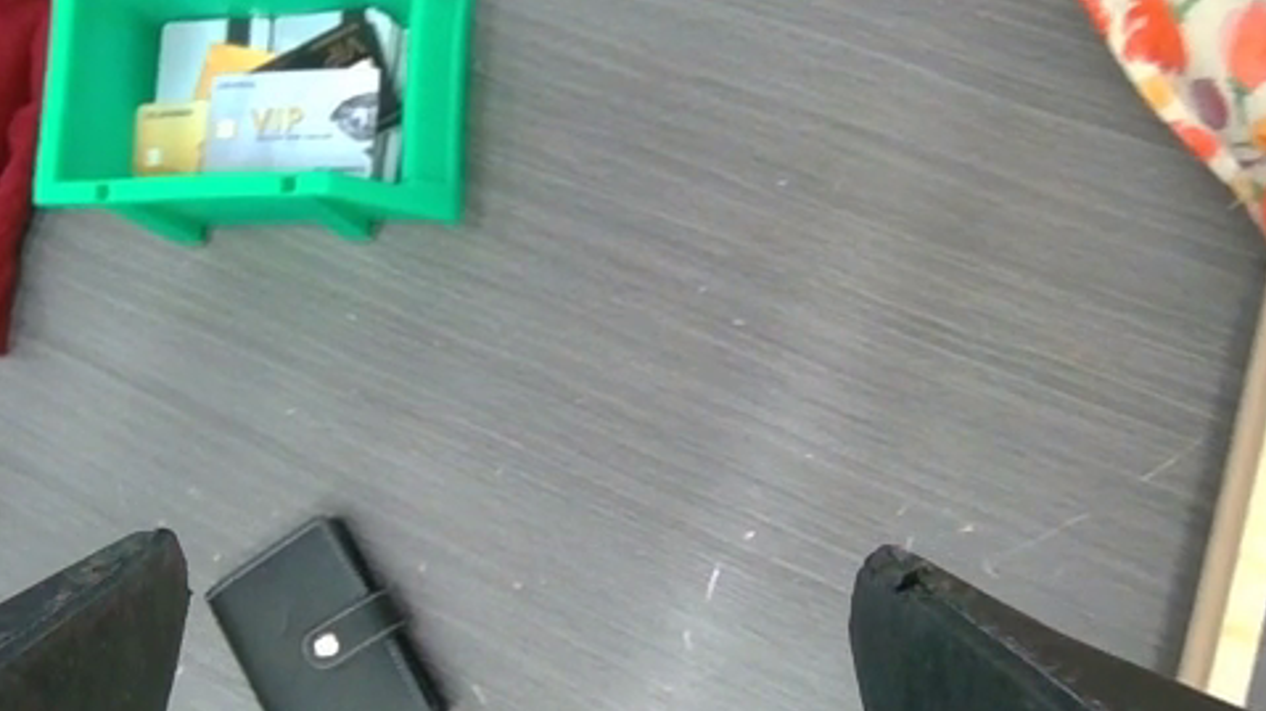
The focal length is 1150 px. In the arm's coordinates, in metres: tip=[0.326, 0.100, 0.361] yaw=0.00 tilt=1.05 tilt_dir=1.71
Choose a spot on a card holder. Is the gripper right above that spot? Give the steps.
Card holder: pixel (313, 622)
Going straight down, the gripper lands at: (716, 598)
Offset right in the image ≈ -0.175 m
Offset up in the image ≈ -0.011 m
Image right, in the arm's axes = (cos(yaw), sin(yaw)) = (cos(0.00), sin(0.00)) = (1.000, 0.000)
Image up, in the arm's axes = (-sin(yaw), cos(yaw)) = (0.000, 1.000)
Move = offset right × image right + offset up × image up = -0.175 × (1.000, 0.000) + (-0.011) × (0.000, 1.000) = (-0.175, -0.011) m
Target = tip + move = (0.326, 0.100) + (-0.175, -0.011) = (0.151, 0.089) m
Length of the move = √((-0.175)² + (-0.011)²) = 0.175 m
Lined up (within 0.02 m)? 0.175 ≥ 0.02, so no
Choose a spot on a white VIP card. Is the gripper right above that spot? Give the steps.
White VIP card: pixel (289, 117)
Going straight down, the gripper lands at: (716, 598)
Offset right in the image ≈ -0.189 m
Offset up in the image ≈ 0.222 m
Image right, in the arm's axes = (cos(yaw), sin(yaw)) = (cos(0.00), sin(0.00)) = (1.000, 0.000)
Image up, in the arm's axes = (-sin(yaw), cos(yaw)) = (0.000, 1.000)
Move = offset right × image right + offset up × image up = -0.189 × (1.000, 0.000) + 0.222 × (0.000, 1.000) = (-0.189, 0.222) m
Target = tip + move = (0.326, 0.100) + (-0.189, 0.222) = (0.137, 0.322) m
Length of the move = √((-0.189)² + 0.222²) = 0.292 m
Lined up (within 0.02 m)? 0.292 ≥ 0.02, so no
